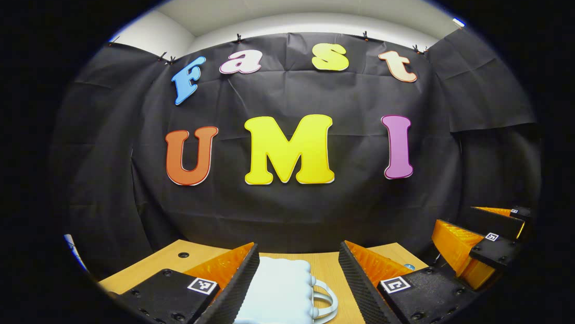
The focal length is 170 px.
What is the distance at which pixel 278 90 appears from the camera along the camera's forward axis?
2.139 feet

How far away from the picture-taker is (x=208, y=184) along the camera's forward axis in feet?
2.063

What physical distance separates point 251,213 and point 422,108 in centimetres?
93.7

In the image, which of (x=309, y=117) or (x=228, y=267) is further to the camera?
(x=309, y=117)

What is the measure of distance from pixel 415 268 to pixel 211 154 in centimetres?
93.8

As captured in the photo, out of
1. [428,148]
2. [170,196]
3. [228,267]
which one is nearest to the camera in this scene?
[228,267]

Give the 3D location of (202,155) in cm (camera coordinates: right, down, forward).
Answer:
(-36.7, -3.6, 64.6)

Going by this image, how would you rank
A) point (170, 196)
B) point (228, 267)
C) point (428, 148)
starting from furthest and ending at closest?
1. point (170, 196)
2. point (428, 148)
3. point (228, 267)

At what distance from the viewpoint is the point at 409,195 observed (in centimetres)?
55.3

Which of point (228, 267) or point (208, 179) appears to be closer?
point (228, 267)

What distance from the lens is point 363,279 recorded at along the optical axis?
61 mm

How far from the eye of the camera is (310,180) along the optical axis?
598 millimetres

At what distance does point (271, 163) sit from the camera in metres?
0.617

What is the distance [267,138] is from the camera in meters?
0.623

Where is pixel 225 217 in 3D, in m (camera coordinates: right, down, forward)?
(-0.260, 0.252, 0.609)

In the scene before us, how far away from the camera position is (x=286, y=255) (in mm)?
553

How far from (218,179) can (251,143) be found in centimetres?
21.1

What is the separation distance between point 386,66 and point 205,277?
1.024m

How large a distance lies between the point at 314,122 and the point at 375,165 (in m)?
0.304

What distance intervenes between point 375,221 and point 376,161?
281 mm

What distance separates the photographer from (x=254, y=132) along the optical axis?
2.068 feet

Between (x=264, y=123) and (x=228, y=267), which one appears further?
(x=264, y=123)

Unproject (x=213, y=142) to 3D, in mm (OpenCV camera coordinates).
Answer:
(-313, -98, 651)
